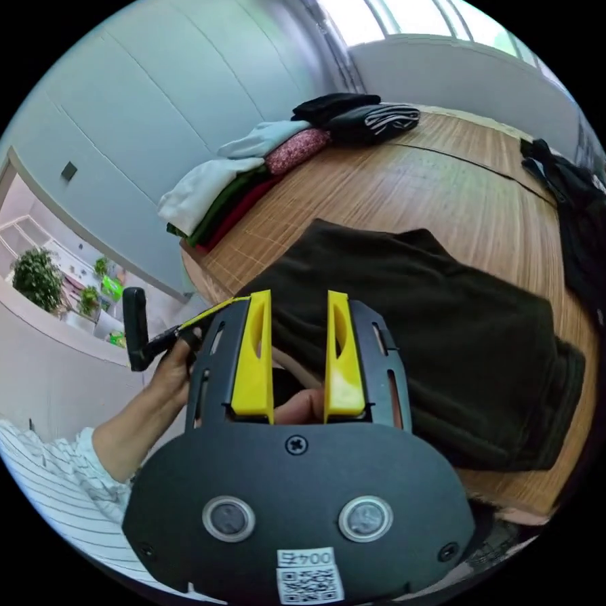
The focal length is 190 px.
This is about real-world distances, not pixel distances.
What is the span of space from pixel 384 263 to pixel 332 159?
62.1 cm

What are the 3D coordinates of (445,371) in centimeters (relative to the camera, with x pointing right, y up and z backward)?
(20.8, -10.0, -21.8)

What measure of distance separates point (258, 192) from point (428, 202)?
629mm

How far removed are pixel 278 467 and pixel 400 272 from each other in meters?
0.340

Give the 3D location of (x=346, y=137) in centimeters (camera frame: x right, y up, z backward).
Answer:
(18.9, 71.2, -61.8)

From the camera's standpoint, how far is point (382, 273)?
32.5 centimetres

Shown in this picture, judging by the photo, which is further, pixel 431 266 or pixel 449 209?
pixel 449 209

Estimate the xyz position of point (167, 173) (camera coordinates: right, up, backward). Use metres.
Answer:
(-1.029, 0.981, -1.018)

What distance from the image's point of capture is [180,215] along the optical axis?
0.572 m

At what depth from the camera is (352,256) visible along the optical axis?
36.7 centimetres

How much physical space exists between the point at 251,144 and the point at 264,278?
67.5 centimetres

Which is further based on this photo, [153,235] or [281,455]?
[153,235]

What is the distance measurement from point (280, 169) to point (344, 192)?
36.3cm

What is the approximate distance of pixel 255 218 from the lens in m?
0.653

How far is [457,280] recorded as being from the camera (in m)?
0.258

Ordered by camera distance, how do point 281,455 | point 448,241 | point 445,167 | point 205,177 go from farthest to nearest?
point 205,177 → point 445,167 → point 448,241 → point 281,455

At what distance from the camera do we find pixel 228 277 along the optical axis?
0.554m

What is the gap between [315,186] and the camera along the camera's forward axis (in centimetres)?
60.2

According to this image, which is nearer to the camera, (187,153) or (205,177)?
(205,177)

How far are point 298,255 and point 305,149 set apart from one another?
2.102 feet

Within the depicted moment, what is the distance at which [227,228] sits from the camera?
674 mm

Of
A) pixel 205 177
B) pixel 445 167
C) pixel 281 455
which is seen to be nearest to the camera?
pixel 281 455

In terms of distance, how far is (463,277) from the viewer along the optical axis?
25.3 centimetres
